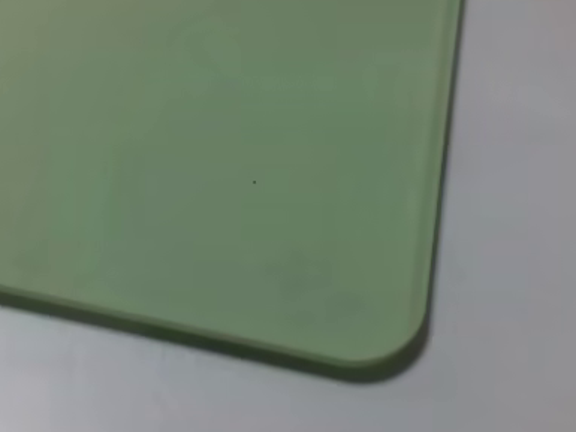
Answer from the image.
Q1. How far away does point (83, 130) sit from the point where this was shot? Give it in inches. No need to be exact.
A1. The camera is 17in from point (83, 130).

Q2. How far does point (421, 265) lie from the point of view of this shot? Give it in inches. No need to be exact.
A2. Close to 16in.

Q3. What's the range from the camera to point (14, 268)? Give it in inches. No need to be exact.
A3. The camera is 15in from point (14, 268).

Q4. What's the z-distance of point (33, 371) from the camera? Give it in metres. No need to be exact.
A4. About 0.36m.

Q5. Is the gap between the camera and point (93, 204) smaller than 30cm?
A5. no

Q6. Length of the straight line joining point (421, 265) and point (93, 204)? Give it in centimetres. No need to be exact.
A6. That's roughly 15cm.

